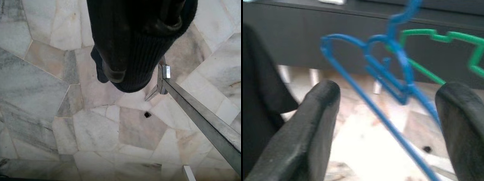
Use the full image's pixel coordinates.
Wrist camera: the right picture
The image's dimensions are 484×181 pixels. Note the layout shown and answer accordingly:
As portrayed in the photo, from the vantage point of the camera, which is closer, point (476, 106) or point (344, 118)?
point (476, 106)

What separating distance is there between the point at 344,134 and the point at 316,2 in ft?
2.099

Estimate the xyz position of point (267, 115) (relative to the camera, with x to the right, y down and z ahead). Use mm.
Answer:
(-226, 57, 456)

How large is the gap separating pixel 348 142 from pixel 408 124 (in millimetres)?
347

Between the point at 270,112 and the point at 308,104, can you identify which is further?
the point at 270,112

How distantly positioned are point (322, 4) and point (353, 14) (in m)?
0.148

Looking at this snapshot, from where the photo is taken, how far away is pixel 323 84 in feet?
0.317

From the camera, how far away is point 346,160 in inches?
34.84

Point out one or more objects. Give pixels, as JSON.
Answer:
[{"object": "blue hanger", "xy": [386, 73]}]

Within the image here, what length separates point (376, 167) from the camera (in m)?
0.866

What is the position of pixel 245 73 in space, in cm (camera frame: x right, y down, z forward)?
(-22.8, -3.3, 37.5)

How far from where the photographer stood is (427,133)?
1.007 metres

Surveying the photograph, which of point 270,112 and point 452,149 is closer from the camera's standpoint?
point 452,149

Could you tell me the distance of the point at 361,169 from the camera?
2.817 ft

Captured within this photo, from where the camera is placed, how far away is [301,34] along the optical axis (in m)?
0.886

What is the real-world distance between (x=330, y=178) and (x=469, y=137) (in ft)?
2.822

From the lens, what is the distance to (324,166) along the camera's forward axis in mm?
76

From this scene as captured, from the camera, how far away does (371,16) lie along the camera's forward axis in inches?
31.41
